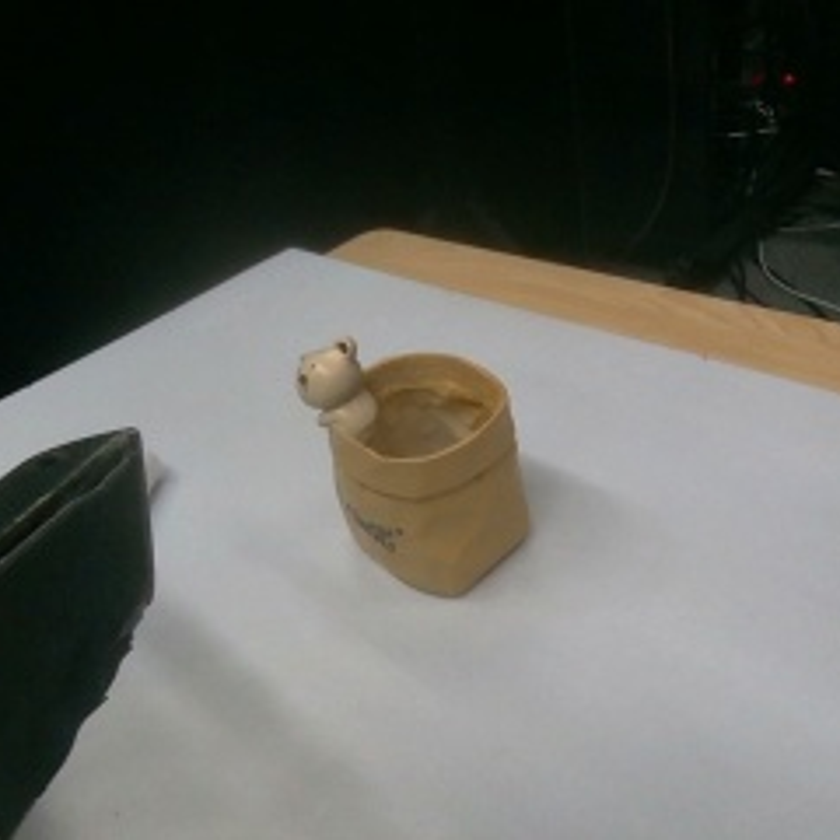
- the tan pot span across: 7.7 centimeters.
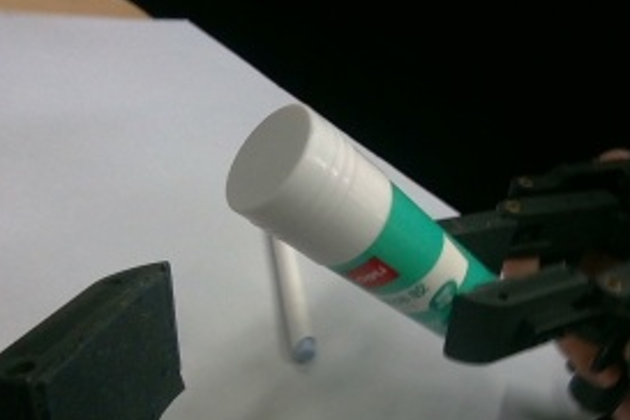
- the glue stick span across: 2.3 centimeters.
